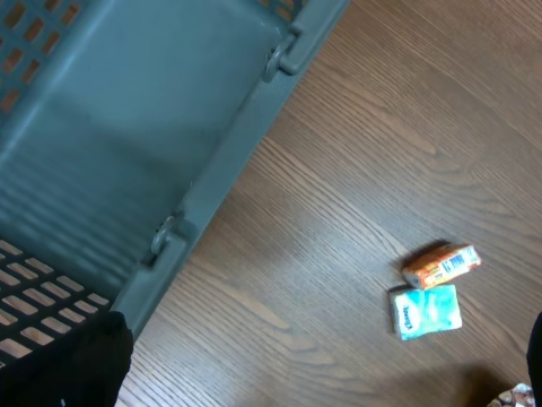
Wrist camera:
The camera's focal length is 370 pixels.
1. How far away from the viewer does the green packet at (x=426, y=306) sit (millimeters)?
It's roughly 426 millimeters from the lens.
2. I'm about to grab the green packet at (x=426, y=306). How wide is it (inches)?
Something like 1.9 inches.
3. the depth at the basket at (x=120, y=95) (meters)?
0.407 meters or so.
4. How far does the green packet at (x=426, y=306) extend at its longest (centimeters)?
7.6 centimeters, roughly.
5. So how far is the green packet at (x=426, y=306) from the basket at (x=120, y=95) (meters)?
Somewhere around 0.423 meters.
